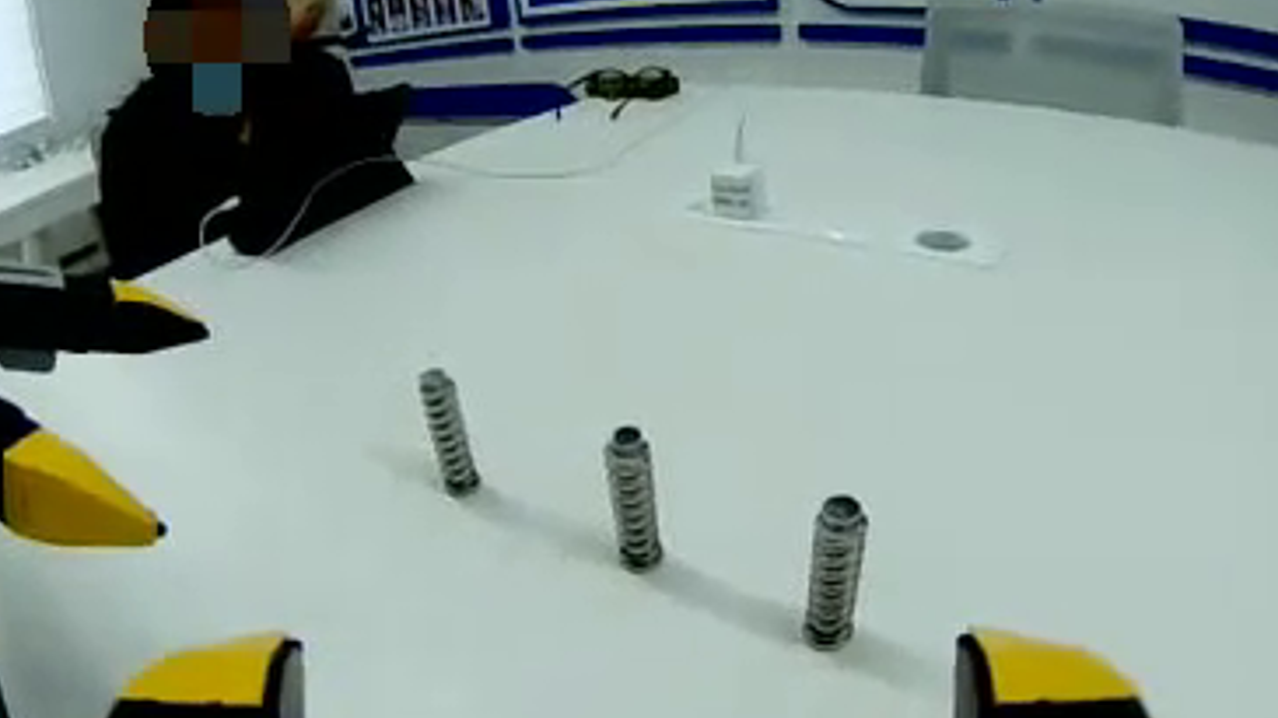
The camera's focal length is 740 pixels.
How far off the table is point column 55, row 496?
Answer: It's 0.109 m up.
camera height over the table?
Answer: It's 0.202 m up.
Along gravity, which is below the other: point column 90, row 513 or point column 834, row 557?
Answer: Point column 834, row 557 is lower.
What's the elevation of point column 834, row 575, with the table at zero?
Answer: It's 0.035 m up.
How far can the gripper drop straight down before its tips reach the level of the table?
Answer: The drop is 0.093 m.
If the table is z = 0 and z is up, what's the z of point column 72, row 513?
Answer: It's 0.103 m up.
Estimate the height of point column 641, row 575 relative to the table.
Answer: It's 0.000 m up.
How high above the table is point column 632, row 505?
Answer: Its height is 0.031 m.
